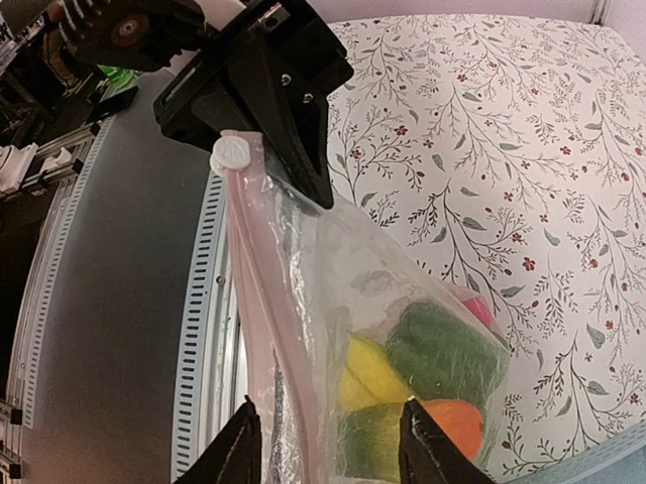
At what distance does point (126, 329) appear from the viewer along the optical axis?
16.95 inches

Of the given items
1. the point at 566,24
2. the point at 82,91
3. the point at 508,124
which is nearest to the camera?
the point at 508,124

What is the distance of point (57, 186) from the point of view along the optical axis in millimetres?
641

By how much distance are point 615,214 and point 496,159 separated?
0.189m

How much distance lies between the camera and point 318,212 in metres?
0.142

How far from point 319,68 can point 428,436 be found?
0.573ft

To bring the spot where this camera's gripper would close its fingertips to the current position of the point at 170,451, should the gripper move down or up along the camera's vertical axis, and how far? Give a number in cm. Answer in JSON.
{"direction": "down", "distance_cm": 21.3}

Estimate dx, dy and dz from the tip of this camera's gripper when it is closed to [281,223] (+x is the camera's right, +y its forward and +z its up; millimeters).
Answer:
(-17, 33, 58)

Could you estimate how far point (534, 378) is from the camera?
0.982 ft

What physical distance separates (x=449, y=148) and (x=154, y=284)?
458mm

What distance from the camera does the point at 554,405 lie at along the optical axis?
0.918 ft

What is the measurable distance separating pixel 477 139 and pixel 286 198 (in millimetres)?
405

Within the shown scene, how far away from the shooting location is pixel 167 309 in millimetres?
430

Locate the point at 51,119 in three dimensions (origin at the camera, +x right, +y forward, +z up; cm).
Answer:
(-268.9, 251.6, 118.3)

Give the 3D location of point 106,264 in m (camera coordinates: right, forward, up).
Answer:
(-0.360, 0.490, -0.042)

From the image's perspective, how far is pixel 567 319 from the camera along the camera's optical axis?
0.315 m

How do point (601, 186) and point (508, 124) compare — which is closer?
point (601, 186)

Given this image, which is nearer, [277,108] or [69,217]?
[277,108]

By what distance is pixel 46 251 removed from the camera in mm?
551

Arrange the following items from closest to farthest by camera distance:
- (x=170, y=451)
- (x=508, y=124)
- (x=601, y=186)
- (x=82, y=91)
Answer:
(x=170, y=451)
(x=601, y=186)
(x=508, y=124)
(x=82, y=91)

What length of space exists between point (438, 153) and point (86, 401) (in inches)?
24.91

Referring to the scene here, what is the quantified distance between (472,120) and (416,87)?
0.369 ft

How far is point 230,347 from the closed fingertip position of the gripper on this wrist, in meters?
0.326

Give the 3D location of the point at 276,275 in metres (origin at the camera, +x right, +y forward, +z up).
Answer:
(-0.017, 0.119, -0.013)

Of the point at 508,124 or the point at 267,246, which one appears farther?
the point at 508,124

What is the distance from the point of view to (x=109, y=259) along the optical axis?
0.493 m

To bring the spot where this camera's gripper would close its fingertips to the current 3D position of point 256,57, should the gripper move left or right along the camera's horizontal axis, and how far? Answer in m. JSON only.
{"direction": "left", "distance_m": 0.031}
